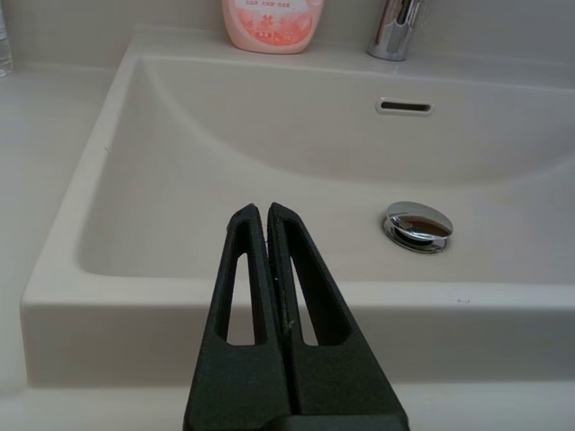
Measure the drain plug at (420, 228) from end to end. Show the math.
True size ≈ 6.8 cm
Edge pixels: (385, 213), (448, 241)
Apparent size = √((448 - 385)² + (241 - 213)²) = 69 px
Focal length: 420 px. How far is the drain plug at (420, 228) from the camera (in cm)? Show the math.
Distance = focal length × true size / apparent size = 420 × 6.8 / 69 = 41.4 cm
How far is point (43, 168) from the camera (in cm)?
34.4
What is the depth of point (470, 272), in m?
0.393
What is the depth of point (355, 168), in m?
0.496
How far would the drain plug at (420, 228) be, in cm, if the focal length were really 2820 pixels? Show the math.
Distance = focal length × true size / apparent size = 2820 × 6.8 / 69 = 277.9 cm
